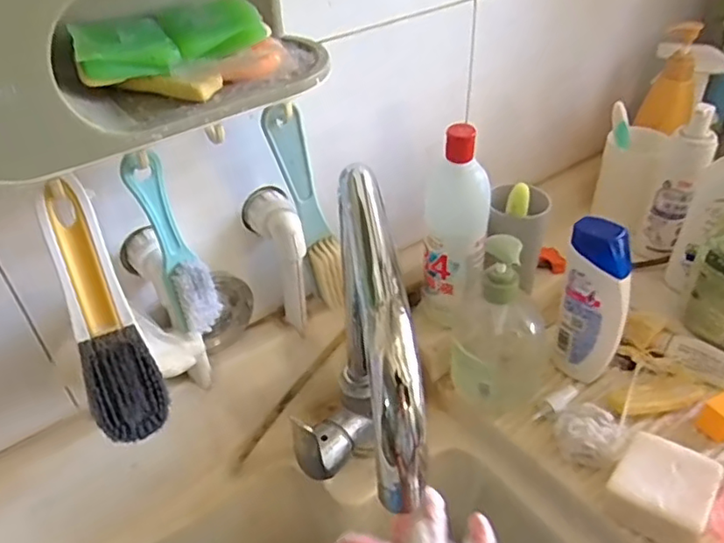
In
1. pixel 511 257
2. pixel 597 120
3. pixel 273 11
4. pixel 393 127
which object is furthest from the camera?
pixel 597 120

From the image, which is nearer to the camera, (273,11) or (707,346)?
(273,11)

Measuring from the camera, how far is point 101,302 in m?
0.398

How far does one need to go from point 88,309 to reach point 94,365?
38 millimetres

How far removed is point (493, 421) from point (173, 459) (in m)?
0.293

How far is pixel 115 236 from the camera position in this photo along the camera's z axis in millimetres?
461

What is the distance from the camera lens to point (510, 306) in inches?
20.95

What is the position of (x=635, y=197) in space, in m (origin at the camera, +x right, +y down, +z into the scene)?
(0.311, -0.084, 0.678)

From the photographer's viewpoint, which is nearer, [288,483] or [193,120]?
[193,120]

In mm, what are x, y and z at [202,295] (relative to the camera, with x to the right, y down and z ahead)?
(-122, 18, 456)

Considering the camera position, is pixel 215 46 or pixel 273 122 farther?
pixel 273 122

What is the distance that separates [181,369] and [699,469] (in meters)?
0.404

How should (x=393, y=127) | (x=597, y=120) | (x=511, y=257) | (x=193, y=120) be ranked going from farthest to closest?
(x=597, y=120) > (x=393, y=127) > (x=511, y=257) > (x=193, y=120)

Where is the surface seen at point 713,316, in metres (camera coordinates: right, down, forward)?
(0.346, 0.044, 0.586)

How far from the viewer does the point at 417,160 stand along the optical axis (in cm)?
59.0

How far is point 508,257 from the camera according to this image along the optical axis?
1.574 feet

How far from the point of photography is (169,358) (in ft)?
1.489

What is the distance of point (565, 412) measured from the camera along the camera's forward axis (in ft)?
1.729

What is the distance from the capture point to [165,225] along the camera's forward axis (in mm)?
425

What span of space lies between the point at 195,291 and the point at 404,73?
0.933 feet

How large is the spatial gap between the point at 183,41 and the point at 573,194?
0.626m

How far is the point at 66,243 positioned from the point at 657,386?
1.709 feet

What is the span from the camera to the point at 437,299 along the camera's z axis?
60.2 cm
